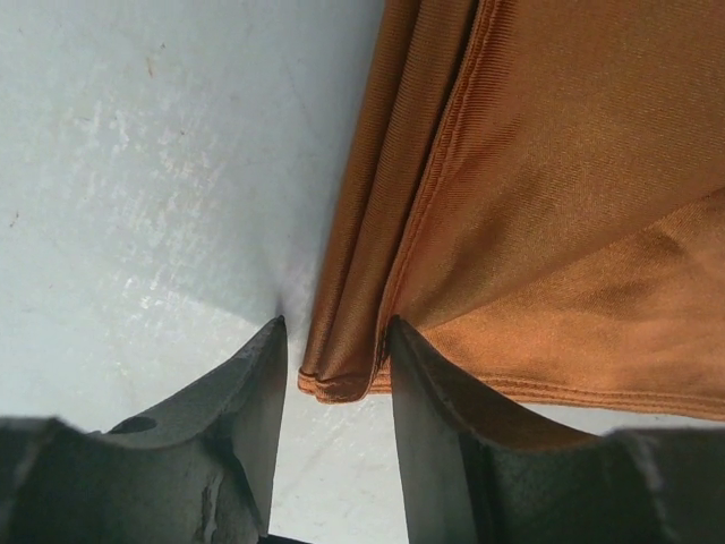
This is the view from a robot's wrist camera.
[request] what is distance of the spot at 347,407 to the camera
Use a full sentence.
[reply] The photo places the spot at 347,407 at a depth of 17.6 centimetres.
[request] how far away is the spot at 491,418 from the camera in this shot
Use a full sentence.
[reply] The spot at 491,418 lies at roughly 7.7 centimetres from the camera.
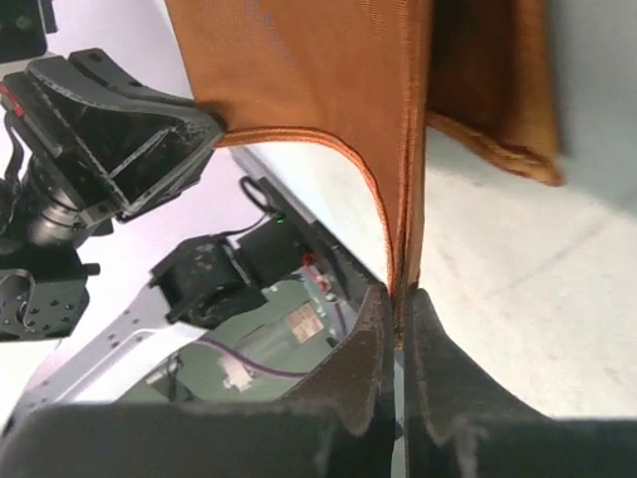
[request] what is distance of the spot at 530,253 to the camera
Use a full sentence.
[reply] The photo places the spot at 530,253 at a depth of 16.5 centimetres.
[request] how far away is the spot at 528,196 from the camera in this shot
Use a full sentence.
[reply] The spot at 528,196 lies at roughly 14.9 centimetres from the camera.
